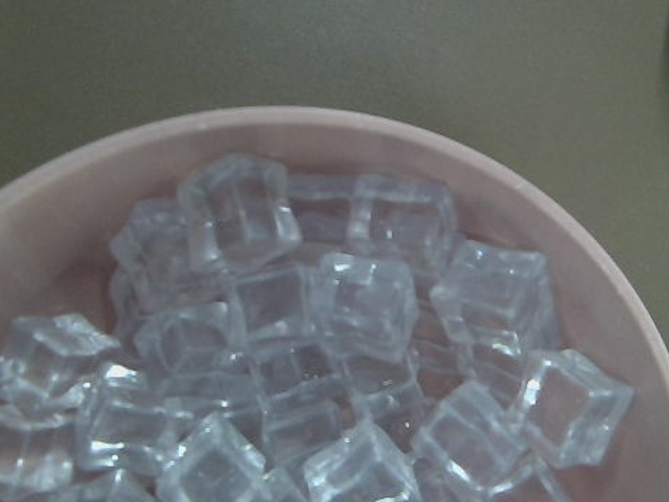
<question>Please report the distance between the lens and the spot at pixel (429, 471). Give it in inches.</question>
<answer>Its depth is about 7 inches.</answer>
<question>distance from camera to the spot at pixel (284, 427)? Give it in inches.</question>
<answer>Close to 7 inches.</answer>
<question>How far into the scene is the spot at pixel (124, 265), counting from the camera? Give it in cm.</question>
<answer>The spot at pixel (124, 265) sits about 18 centimeters away.</answer>
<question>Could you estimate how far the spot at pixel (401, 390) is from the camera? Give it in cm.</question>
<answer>I'd say 19 centimeters.</answer>
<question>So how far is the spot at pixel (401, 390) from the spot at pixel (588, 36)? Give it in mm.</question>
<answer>Around 166 millimeters.</answer>
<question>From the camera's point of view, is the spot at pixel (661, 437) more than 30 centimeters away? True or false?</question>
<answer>false</answer>
